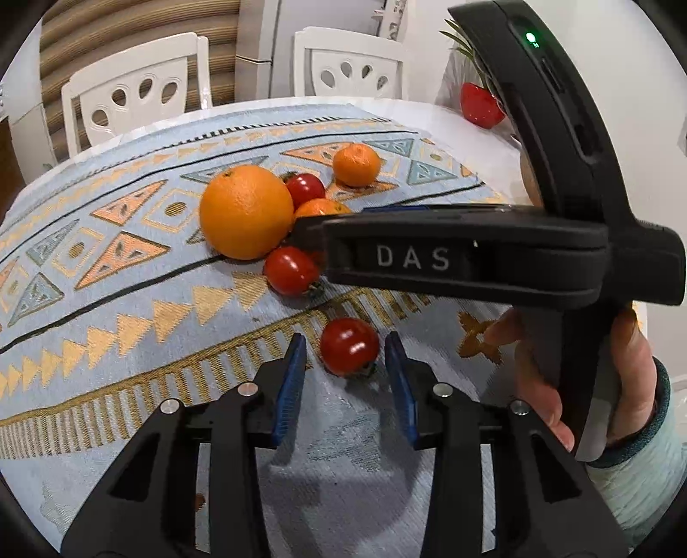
### Estimate depth: the small red tomato located at (349,345).
11.7 cm

### How far back is the surface at (262,226) relative to the surface at (295,378), as seen by the camera?
4.4 cm

### Quick one: depth of the surface at (334,178)?
23.4 cm

### ok so the surface at (136,340) and the surface at (416,191), which one is further away from the camera in this shot
the surface at (416,191)

### Does the tablecloth located at (129,300) lie beyond 20 cm of the camera?
no

### From where this photo was taken, how far away is the surface at (361,83)?
58.8 cm

### So how far is the tablecloth located at (129,300) from the surface at (191,82)?
167.7 cm

### I'd like the distance from the camera to the surface at (191,82).
106.5 cm

